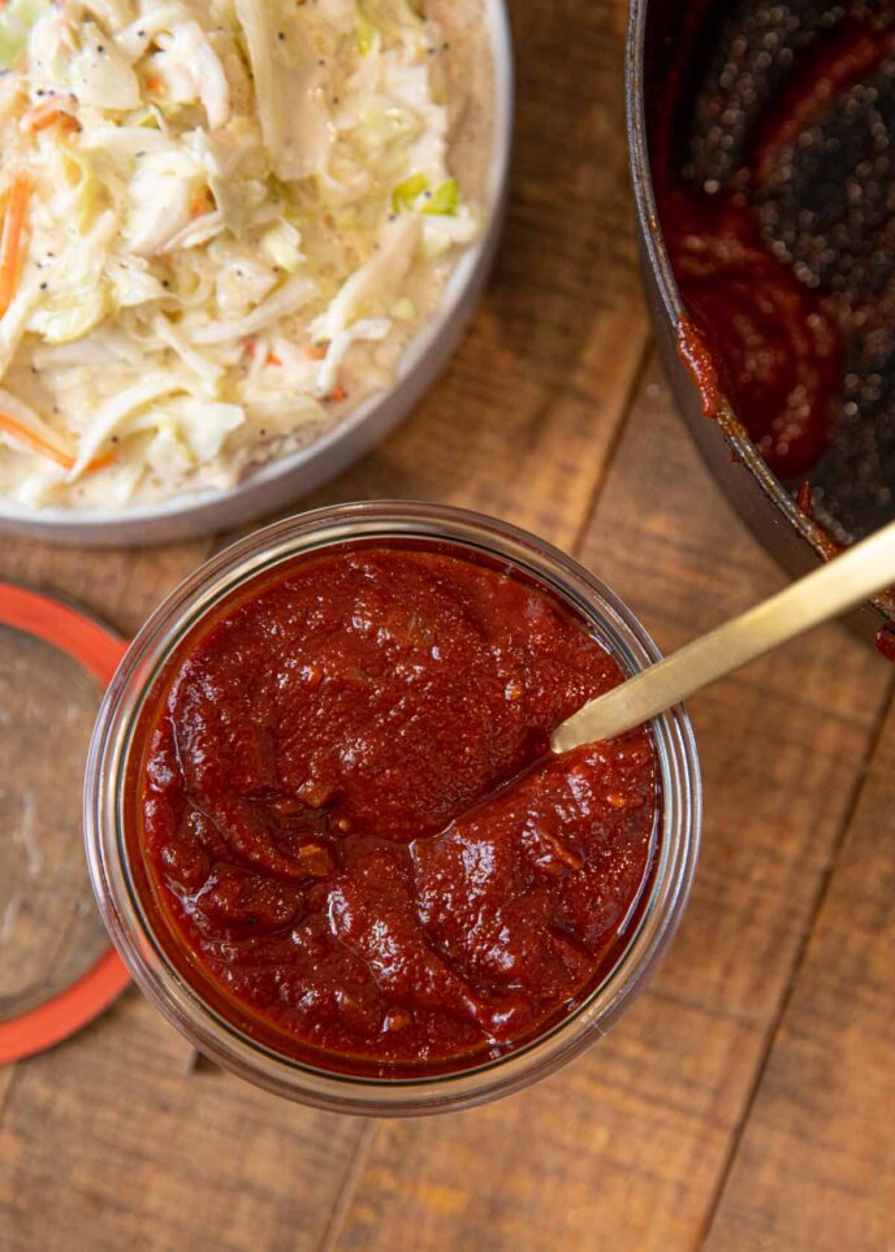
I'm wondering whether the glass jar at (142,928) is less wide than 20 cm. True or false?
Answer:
true
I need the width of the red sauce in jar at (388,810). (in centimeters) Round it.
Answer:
9 cm
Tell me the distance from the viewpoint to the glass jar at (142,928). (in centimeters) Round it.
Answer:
34 cm
